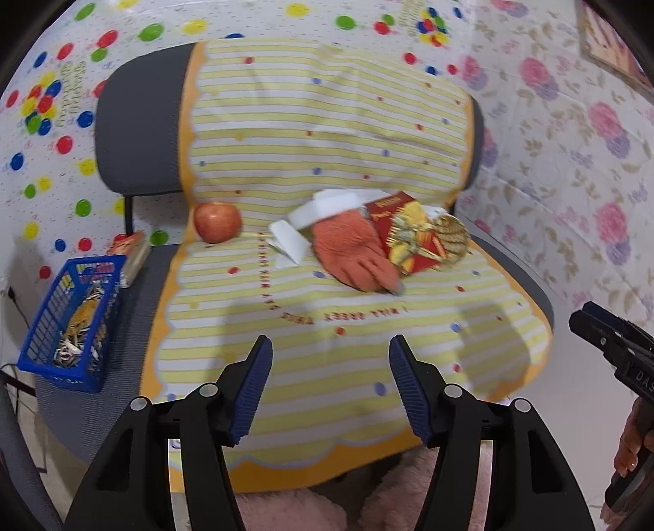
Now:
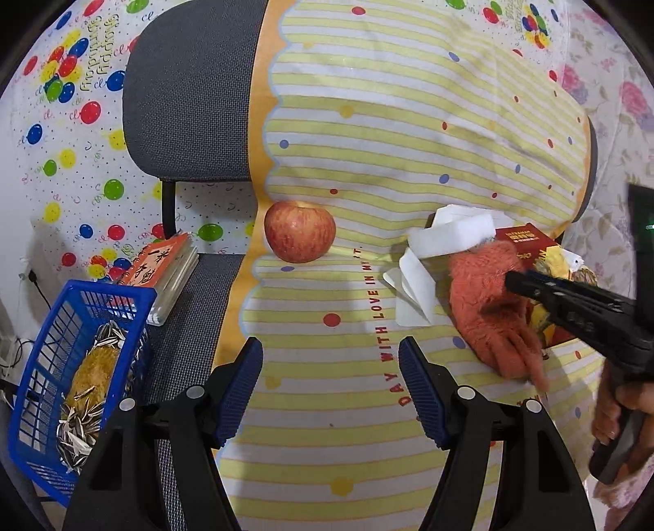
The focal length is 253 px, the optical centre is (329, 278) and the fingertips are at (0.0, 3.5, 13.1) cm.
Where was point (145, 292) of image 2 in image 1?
[119, 258]
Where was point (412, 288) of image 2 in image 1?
[283, 245]
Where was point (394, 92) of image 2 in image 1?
[269, 118]
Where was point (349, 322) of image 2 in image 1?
[244, 270]
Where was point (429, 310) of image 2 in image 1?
[298, 257]
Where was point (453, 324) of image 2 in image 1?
[320, 265]
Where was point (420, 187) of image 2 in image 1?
[297, 179]
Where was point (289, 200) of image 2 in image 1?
[208, 201]
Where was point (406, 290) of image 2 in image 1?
[280, 247]
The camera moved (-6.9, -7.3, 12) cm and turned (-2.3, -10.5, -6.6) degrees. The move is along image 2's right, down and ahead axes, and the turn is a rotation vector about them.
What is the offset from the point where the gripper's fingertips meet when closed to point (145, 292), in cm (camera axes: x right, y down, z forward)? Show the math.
Same point in image 1: (119, 258)
Lens distortion: too large to triangulate
Estimated depth ≈ 14.9 cm
Right of the camera ≈ -13.4 cm
Down from the camera ≈ 1.1 cm
Offset = (right, down, depth) - fingertips = (-13.4, 1.1, 14.9) - (0.0, 3.5, 13.1) = (-13.4, -2.4, 1.8) cm
Between the fingers? no
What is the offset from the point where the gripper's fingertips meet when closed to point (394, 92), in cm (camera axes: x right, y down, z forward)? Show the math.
Same point in image 1: (269, 118)
Lens distortion: too large to triangulate
Estimated depth ≈ 20.3 cm
Right of the camera ≈ 6.7 cm
Down from the camera ≈ -19.3 cm
Offset = (right, down, depth) - fingertips = (6.7, -19.3, 20.3) - (0.0, 3.5, 13.1) = (6.7, -22.8, 7.2) cm
Between the fingers? no
